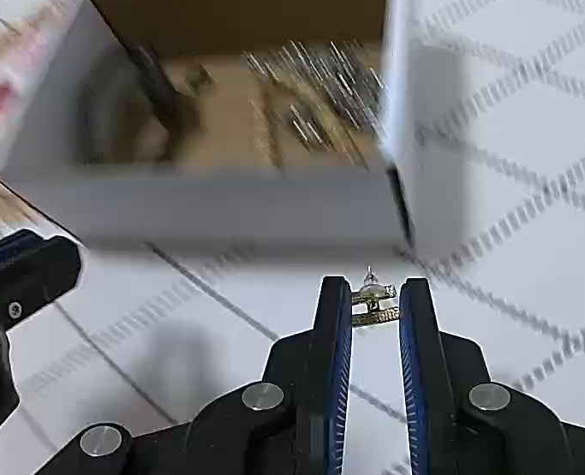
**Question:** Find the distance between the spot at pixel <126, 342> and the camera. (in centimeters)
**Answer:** About 23.6 centimeters.

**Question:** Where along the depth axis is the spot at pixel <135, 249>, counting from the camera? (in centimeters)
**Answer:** That's 25.4 centimeters.

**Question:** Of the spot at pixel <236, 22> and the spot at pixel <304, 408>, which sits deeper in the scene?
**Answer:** The farther one is the spot at pixel <236, 22>.

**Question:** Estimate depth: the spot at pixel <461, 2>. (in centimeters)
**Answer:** 25.7 centimeters, roughly.

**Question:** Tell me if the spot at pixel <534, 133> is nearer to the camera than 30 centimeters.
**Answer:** Yes.

